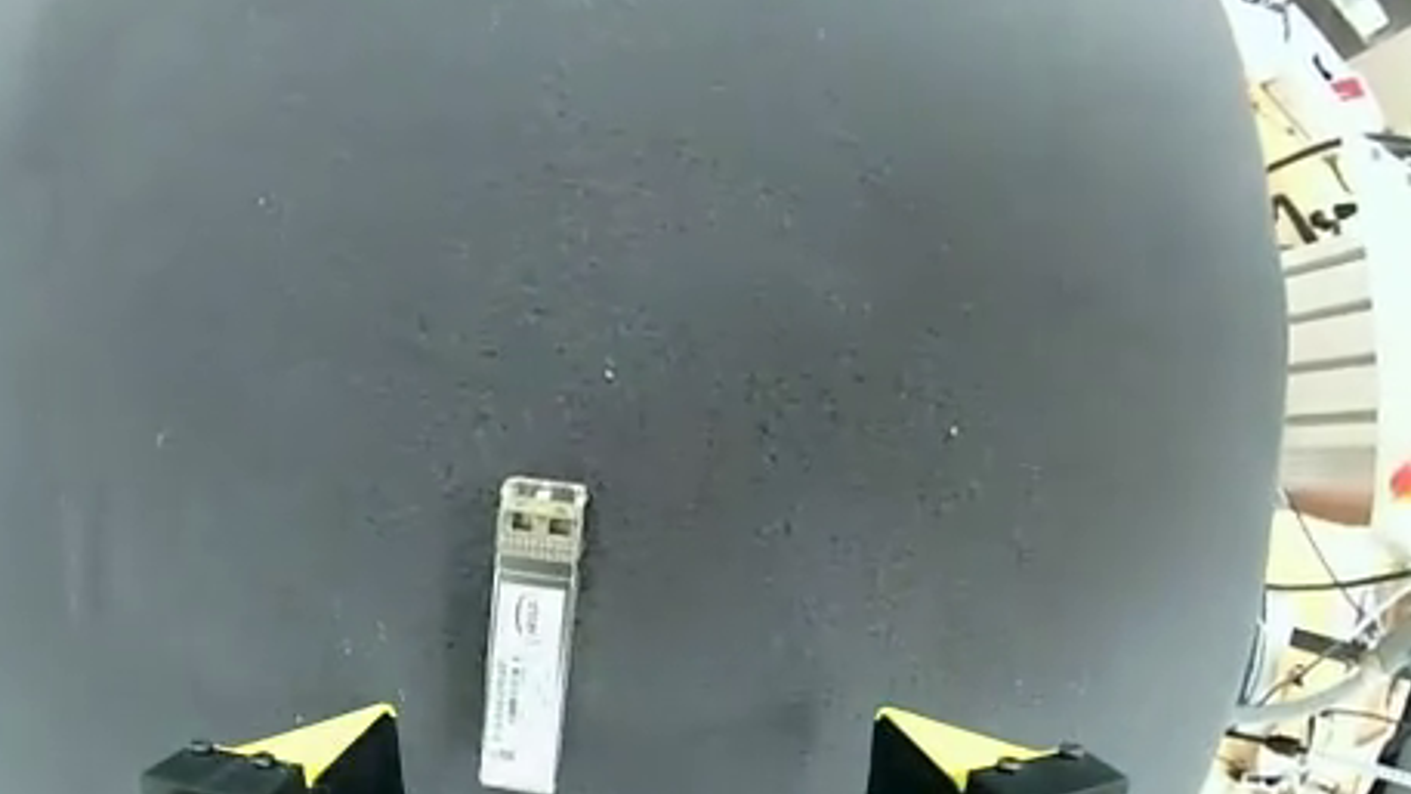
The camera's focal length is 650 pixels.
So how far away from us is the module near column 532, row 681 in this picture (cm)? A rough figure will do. Close to 11 centimetres.
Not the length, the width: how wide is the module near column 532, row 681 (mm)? 14 millimetres, roughly.
